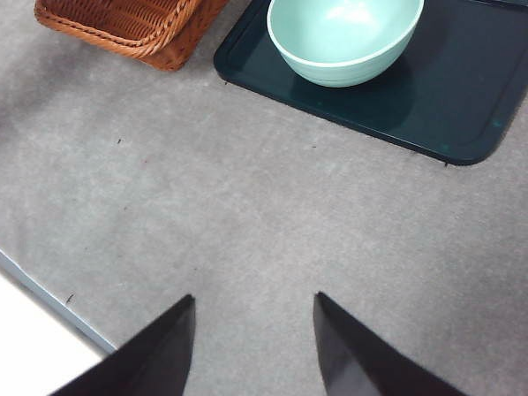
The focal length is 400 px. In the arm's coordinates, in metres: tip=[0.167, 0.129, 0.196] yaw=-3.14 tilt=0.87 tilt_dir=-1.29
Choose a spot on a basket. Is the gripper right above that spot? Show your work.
Basket: pixel (158, 33)
Spot straight below the gripper: (332, 363)
Offset right in the image ~ -0.121 m
Offset up in the image ~ 0.269 m
Image right, in the arm's axes = (cos(yaw), sin(yaw)) = (cos(-3.14), sin(-3.14)) = (-1.000, -0.002)
Image up, in the arm's axes = (-sin(yaw), cos(yaw)) = (0.002, -1.000)
Move = offset right * image right + offset up * image up = -0.121 * (-1.000, -0.002) + 0.269 * (0.002, -1.000) = (0.122, -0.269) m
Target = tip + move = (0.167, 0.129) + (0.122, -0.269) = (0.289, -0.140) m
Distance to move = sqrt(0.122**2 + (-0.269)**2) = 0.295 m
Lined up (within 0.02 m)? 0.295 >= 0.02, so no
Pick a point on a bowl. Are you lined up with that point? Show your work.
Bowl: pixel (338, 43)
Spot straight below the gripper: (332, 363)
Offset right in the image ~ 0.030 m
Offset up in the image ~ 0.274 m
Image right, in the arm's axes = (cos(yaw), sin(yaw)) = (cos(-3.14), sin(-3.14)) = (-1.000, -0.002)
Image up, in the arm's axes = (-sin(yaw), cos(yaw)) = (0.002, -1.000)
Move = offset right * image right + offset up * image up = 0.030 * (-1.000, -0.002) + 0.274 * (0.002, -1.000) = (-0.029, -0.274) m
Target = tip + move = (0.167, 0.129) + (-0.029, -0.274) = (0.138, -0.145) m
Distance to move = sqrt((-0.029)**2 + (-0.274)**2) = 0.276 m
Lined up (within 0.02 m)? 0.276 >= 0.02, so no
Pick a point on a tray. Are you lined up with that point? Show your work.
Tray: pixel (444, 103)
Spot straight below the gripper: (332, 363)
Offset right in the image ~ 0.105 m
Offset up in the image ~ 0.191 m
Image right, in the arm's axes = (cos(yaw), sin(yaw)) = (cos(-3.14), sin(-3.14)) = (-1.000, -0.002)
Image up, in the arm's axes = (-sin(yaw), cos(yaw)) = (0.002, -1.000)
Move = offset right * image right + offset up * image up = 0.105 * (-1.000, -0.002) + 0.191 * (0.002, -1.000) = (-0.105, -0.191) m
Target = tip + move = (0.167, 0.129) + (-0.105, -0.191) = (0.062, -0.062) m
Distance to move = sqrt((-0.105)**2 + (-0.191)**2) = 0.218 m
Lined up (within 0.02 m)? 0.218 >= 0.02, so no
